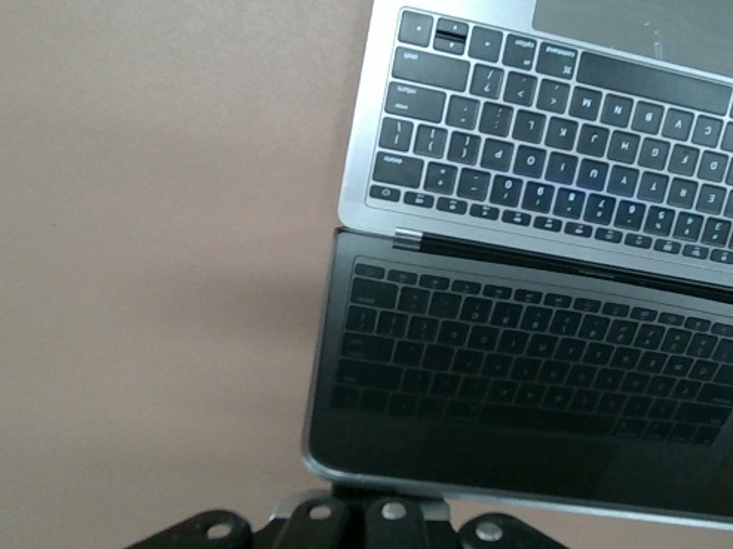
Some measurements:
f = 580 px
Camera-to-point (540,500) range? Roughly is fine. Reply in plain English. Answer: The z-distance from the camera to point (540,500) is 6 inches.
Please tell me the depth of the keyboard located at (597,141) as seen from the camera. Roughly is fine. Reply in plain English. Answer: Measured from the camera, the keyboard located at (597,141) is 12 inches away.
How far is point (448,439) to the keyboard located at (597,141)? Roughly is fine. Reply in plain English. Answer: The vector from point (448,439) to the keyboard located at (597,141) has a length of 9 inches.
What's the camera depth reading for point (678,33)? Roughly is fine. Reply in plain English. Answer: From where the picture was taken, point (678,33) is about 12 inches away.
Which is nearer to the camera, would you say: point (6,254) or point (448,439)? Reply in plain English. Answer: Of point (6,254) and point (448,439), the lower depth value goes to point (448,439).
